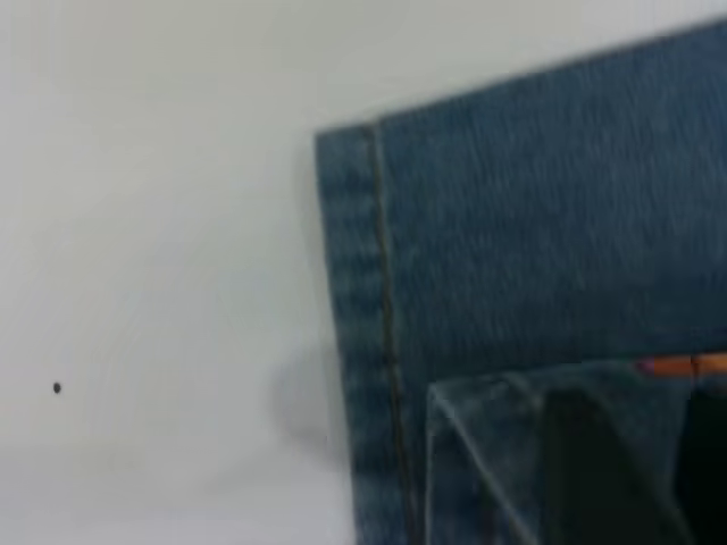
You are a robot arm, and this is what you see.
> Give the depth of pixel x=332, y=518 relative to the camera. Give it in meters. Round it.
~0.16 m
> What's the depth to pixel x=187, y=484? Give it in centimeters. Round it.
~16 cm
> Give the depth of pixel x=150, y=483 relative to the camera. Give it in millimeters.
~164 mm
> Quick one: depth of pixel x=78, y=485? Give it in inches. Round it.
~7 in
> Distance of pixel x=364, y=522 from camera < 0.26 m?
yes
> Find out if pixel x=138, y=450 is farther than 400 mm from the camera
no
